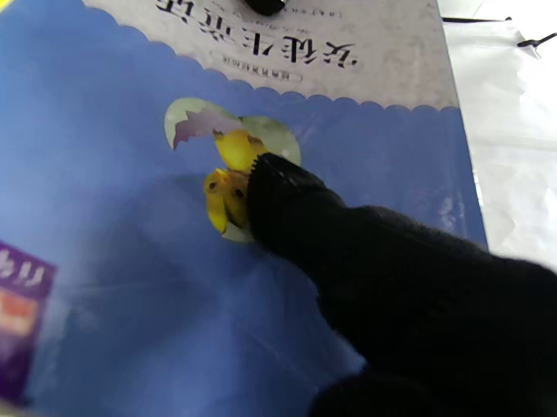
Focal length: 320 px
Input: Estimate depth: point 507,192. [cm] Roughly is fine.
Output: 69 centimetres
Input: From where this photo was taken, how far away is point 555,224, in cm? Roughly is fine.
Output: 66 centimetres
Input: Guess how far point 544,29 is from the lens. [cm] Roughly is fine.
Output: 109 centimetres
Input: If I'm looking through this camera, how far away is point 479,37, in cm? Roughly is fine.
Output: 107 centimetres
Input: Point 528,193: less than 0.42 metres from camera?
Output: no
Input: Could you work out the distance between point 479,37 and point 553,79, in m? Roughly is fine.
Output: 0.26 metres
